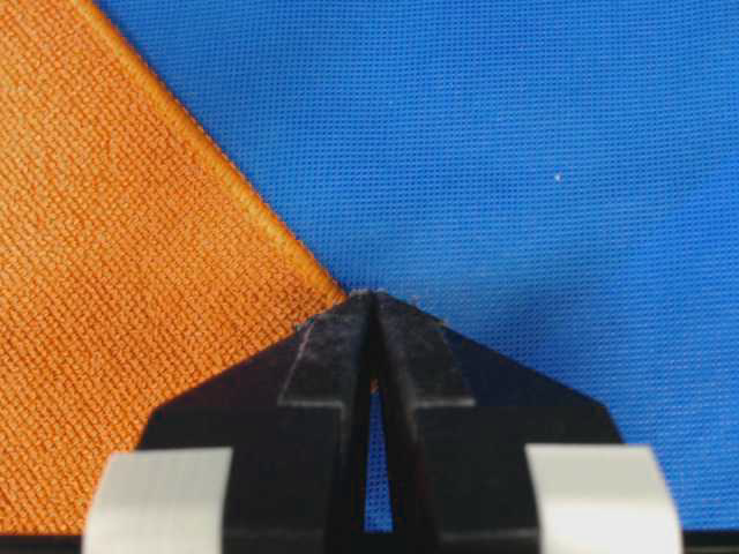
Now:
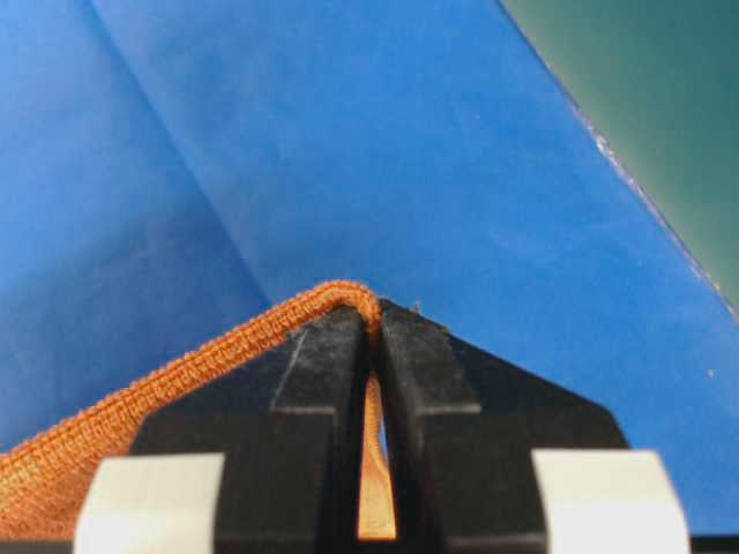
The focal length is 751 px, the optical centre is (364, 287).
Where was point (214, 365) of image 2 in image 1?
moved
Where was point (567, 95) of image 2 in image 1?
out of view
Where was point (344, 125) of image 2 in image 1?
out of view
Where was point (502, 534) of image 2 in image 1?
on the gripper
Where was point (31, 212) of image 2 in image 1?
out of view
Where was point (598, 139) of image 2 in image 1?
out of view
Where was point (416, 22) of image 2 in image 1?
out of view
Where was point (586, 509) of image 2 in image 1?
on the gripper
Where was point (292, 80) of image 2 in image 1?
out of view
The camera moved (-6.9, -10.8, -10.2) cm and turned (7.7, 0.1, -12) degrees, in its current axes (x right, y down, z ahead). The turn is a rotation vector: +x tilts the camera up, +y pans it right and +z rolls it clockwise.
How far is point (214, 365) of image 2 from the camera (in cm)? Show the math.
Same point in image 1: it moved, so can't triangulate
Depth by eye ~ 12.9 cm
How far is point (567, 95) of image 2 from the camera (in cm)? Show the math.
Same point in image 1: out of view, so can't triangulate
Depth by eye ~ 35.8 cm
